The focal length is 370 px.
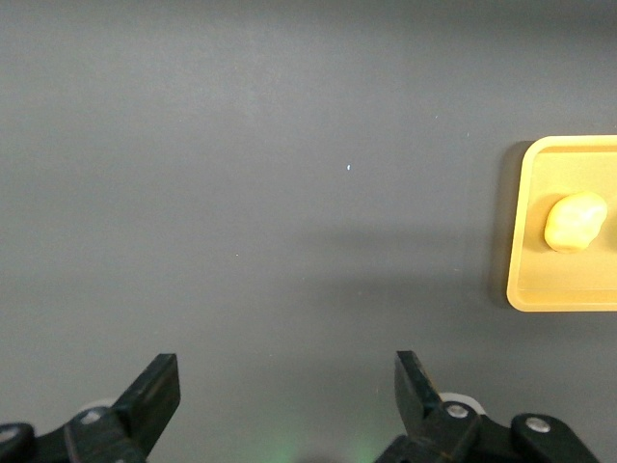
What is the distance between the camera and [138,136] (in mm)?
547

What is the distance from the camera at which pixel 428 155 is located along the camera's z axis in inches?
21.50

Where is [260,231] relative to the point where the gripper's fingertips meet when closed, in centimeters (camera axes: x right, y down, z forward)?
(-6.8, -6.9, 41.5)

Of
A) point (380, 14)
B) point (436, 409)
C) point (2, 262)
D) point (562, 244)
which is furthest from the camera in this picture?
point (2, 262)

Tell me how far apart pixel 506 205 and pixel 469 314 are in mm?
184

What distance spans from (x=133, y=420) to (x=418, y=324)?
0.559 meters

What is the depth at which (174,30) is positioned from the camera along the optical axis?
1.675ft

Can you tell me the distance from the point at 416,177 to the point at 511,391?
1.358ft

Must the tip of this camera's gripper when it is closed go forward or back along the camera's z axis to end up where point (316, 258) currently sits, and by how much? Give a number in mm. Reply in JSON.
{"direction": "forward", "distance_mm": 425}

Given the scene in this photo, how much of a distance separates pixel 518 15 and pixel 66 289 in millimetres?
791

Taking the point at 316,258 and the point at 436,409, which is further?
the point at 316,258

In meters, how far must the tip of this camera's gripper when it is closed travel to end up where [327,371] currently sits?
0.507

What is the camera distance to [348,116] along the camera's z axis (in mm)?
534

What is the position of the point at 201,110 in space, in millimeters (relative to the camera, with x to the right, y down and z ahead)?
(-158, -180, 536)

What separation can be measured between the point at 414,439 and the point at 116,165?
588mm

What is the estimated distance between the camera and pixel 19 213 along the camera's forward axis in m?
0.579

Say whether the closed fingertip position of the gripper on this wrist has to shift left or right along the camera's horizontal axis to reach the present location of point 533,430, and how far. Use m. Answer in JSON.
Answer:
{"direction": "right", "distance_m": 0.067}

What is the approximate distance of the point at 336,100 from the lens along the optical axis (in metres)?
0.529

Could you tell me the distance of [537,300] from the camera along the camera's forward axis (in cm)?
57.9

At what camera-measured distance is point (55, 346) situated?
0.638 meters

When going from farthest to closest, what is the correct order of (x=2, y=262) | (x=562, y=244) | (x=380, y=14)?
(x=2, y=262)
(x=562, y=244)
(x=380, y=14)

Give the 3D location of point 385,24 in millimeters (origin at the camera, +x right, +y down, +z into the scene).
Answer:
(100, -287, 504)

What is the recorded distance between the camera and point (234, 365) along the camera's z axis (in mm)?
640

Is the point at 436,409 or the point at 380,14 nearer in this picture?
the point at 436,409

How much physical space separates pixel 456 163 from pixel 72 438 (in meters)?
0.553

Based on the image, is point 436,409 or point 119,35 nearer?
point 436,409

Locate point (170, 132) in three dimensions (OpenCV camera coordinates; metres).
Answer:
(-0.207, -0.151, 0.544)
